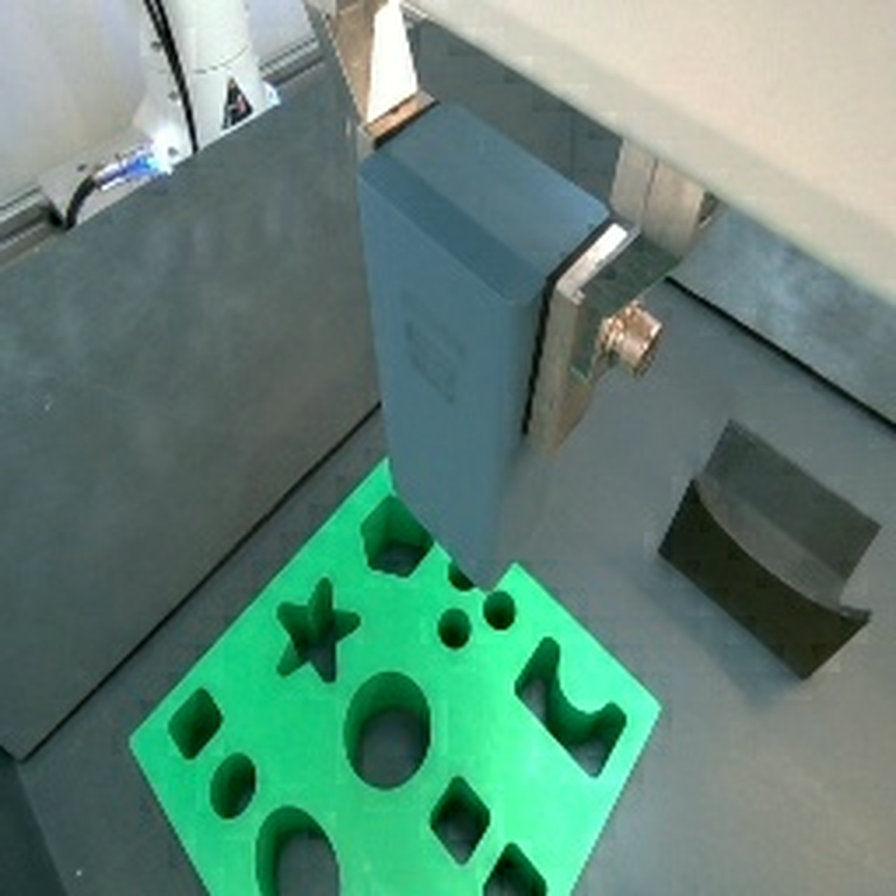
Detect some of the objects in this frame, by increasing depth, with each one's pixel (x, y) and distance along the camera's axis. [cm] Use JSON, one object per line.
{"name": "green shape sorter board", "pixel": [446, 736], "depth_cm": 32.3}
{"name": "black curved block", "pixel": [810, 512], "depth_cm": 40.4}

